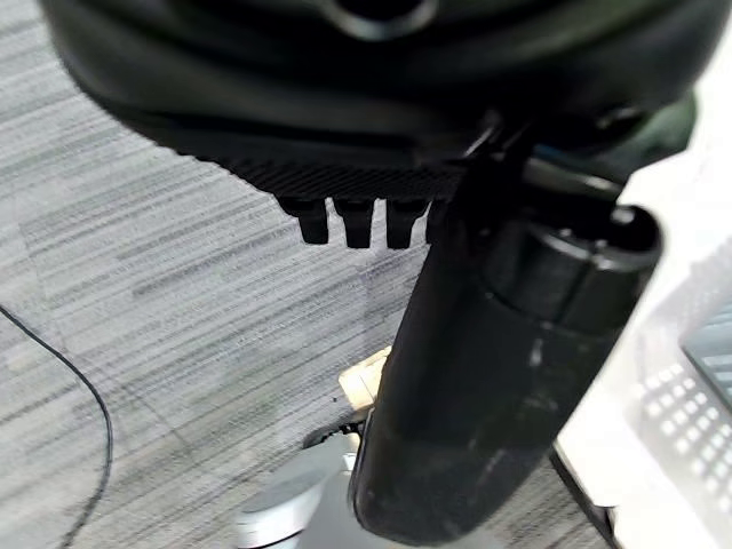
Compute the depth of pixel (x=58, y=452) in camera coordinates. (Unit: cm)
around 54.1 cm
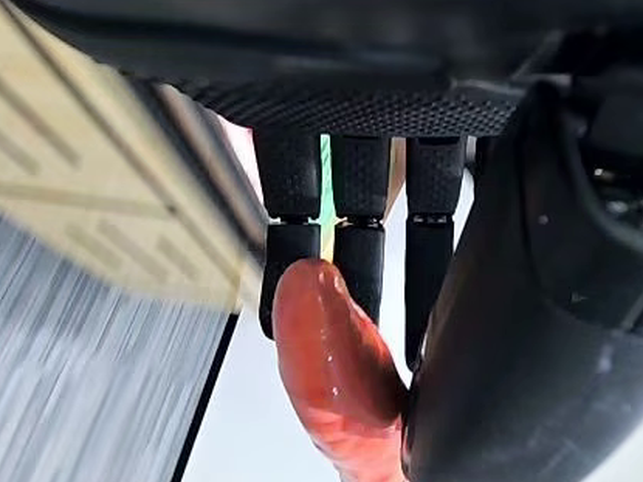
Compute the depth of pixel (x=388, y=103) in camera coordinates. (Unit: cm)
around 8.5 cm
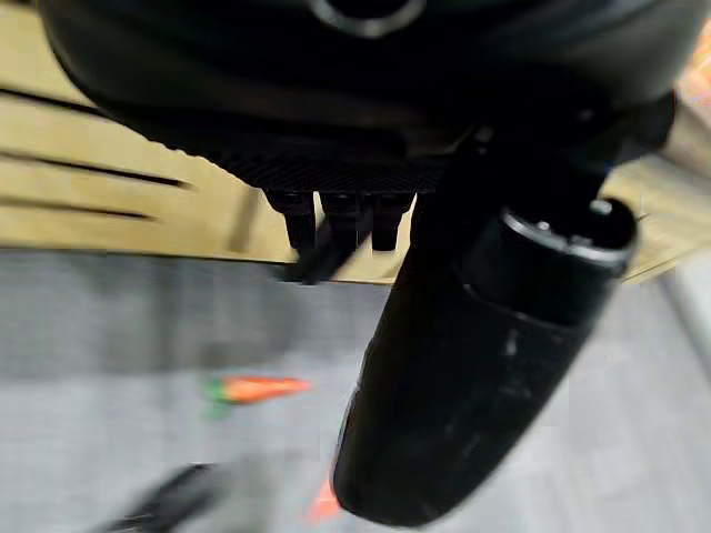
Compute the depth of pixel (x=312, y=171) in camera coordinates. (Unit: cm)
around 7.3 cm
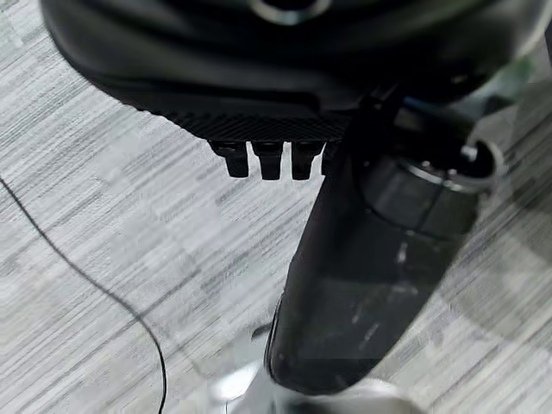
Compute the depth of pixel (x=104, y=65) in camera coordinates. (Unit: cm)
around 4.6 cm
